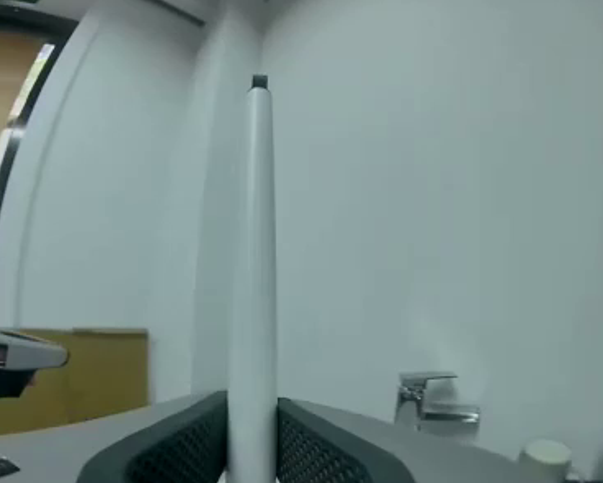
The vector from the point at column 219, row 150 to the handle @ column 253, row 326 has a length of 88.1 cm.
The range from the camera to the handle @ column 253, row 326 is 9.9 cm.
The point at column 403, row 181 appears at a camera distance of 59.2 cm.
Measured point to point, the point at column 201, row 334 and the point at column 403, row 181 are 70.1 cm apart.
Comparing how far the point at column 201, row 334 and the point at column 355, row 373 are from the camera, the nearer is the point at column 355, row 373.
